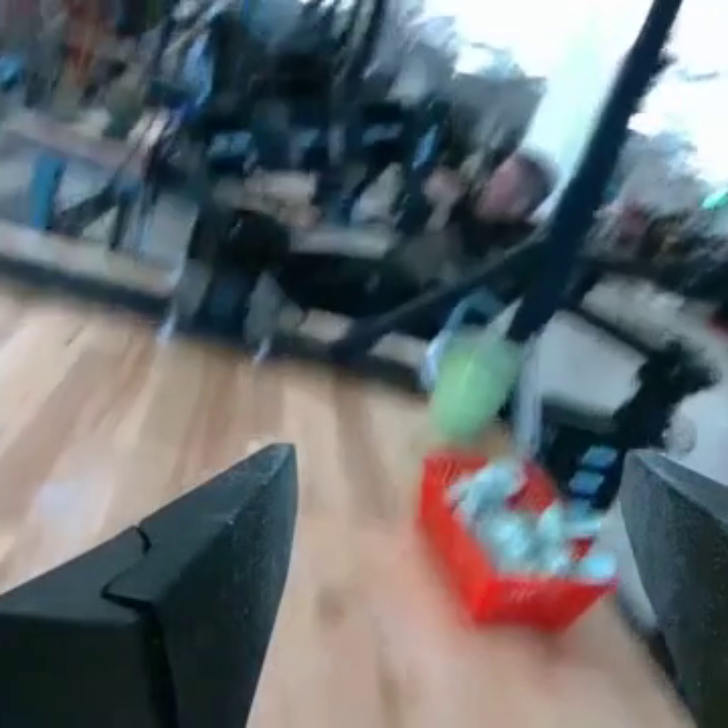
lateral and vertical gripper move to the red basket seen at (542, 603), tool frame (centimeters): right: 8.2 and down: 25.6
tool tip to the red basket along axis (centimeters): 28.1
